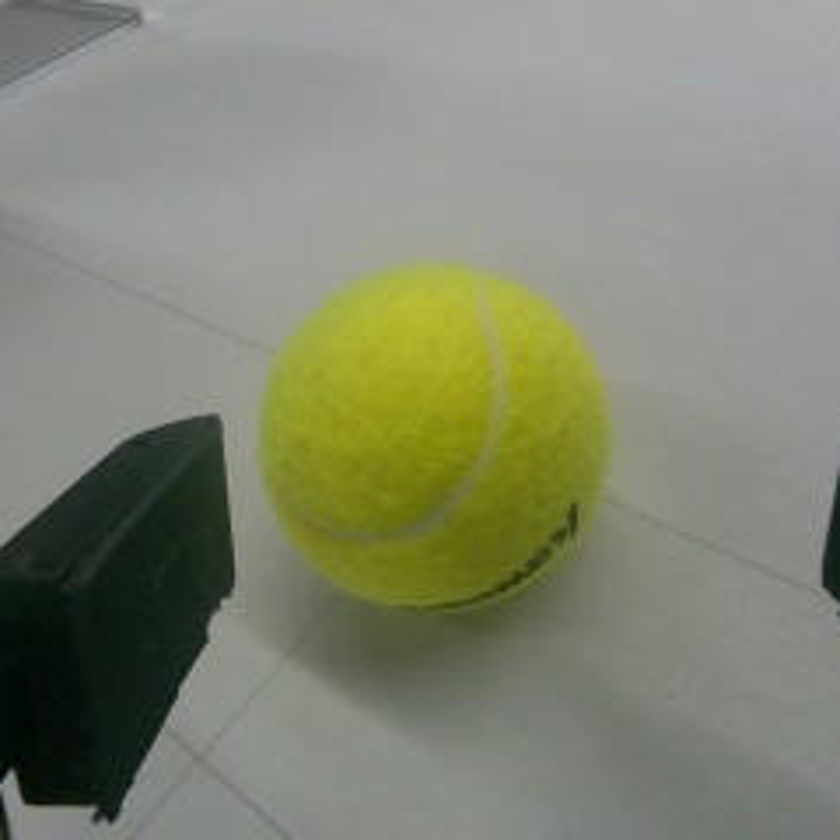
[request] Check whether the width of the tennis ball is under 11 cm.
[reply] Yep
[request] From the camera, how far is the tennis ball?
[reply] The tennis ball lies at roughly 12.2 cm from the camera.
